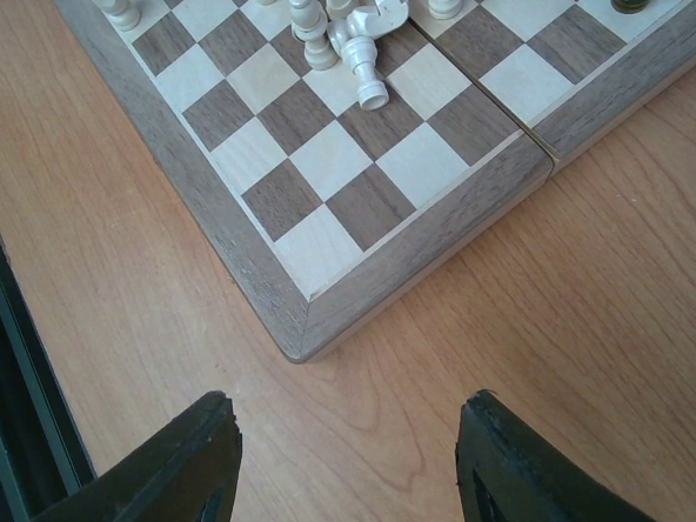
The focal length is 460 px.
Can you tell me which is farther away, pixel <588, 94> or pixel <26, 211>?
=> pixel <26, 211>
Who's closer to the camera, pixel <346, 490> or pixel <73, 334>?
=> pixel <346, 490>
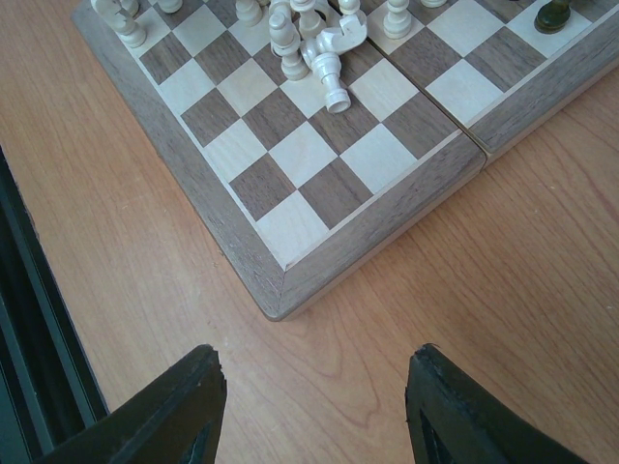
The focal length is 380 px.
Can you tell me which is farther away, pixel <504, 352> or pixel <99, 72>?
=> pixel <99, 72>
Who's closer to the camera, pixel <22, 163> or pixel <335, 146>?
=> pixel <335, 146>
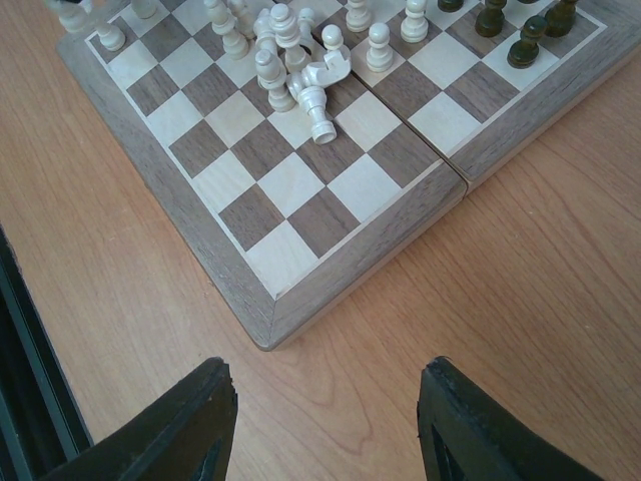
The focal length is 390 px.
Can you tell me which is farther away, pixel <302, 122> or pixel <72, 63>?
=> pixel <72, 63>
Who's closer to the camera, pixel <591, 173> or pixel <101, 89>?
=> pixel <591, 173>
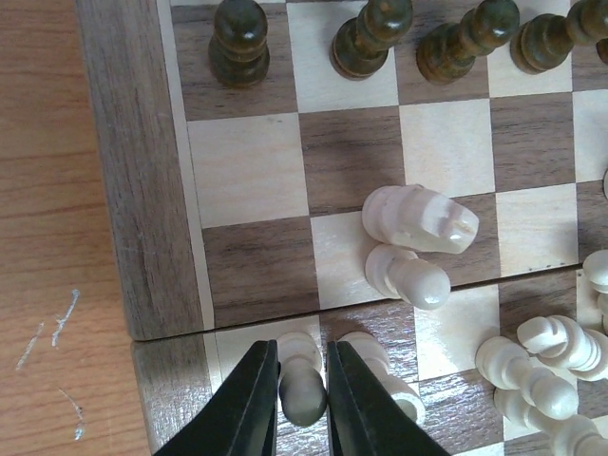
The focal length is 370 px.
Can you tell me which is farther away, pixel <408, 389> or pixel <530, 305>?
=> pixel <530, 305>
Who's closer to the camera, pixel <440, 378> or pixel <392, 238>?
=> pixel <392, 238>
